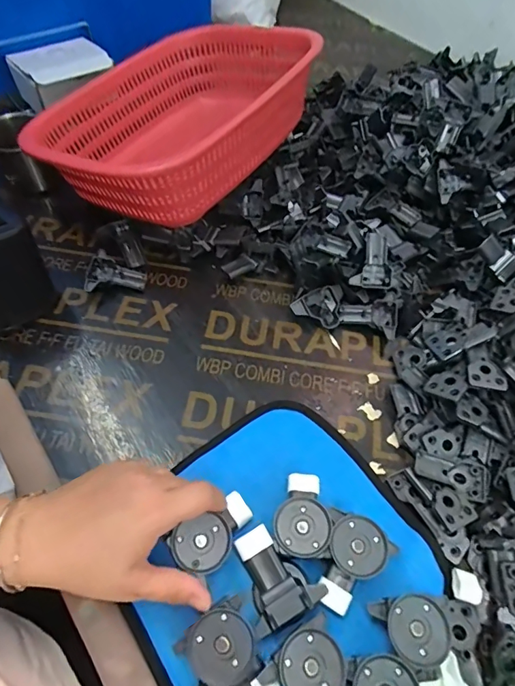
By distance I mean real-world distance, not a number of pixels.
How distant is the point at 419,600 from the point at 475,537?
2.94 inches

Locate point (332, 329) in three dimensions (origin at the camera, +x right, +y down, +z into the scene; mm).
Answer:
(79, -15, 472)

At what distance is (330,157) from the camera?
56.1 cm

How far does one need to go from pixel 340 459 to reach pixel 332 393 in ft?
0.211

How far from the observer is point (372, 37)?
2.765 ft

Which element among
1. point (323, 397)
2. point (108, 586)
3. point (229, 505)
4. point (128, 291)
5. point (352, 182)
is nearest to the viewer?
point (108, 586)

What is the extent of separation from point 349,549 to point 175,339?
0.822 ft

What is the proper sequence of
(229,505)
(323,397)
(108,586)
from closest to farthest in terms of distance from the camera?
(108,586)
(229,505)
(323,397)

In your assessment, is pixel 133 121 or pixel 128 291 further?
pixel 133 121

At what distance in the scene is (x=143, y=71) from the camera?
1.902 feet

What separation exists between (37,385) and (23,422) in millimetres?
36

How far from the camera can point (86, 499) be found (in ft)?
0.953

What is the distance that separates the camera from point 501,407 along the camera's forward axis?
407mm

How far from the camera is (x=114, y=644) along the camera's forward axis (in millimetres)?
305

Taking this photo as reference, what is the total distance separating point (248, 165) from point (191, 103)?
217 mm

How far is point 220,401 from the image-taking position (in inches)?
16.55

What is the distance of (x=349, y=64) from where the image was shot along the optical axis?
81.7 cm

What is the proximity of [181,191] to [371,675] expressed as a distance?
417mm

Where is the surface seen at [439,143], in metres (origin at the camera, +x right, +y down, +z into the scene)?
(0.223, -0.244, 0.550)

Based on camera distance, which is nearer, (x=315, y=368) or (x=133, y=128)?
(x=315, y=368)

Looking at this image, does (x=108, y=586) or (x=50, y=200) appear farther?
(x=50, y=200)

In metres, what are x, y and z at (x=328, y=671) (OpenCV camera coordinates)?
(0.045, 0.211, 0.289)

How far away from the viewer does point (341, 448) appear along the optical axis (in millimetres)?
404
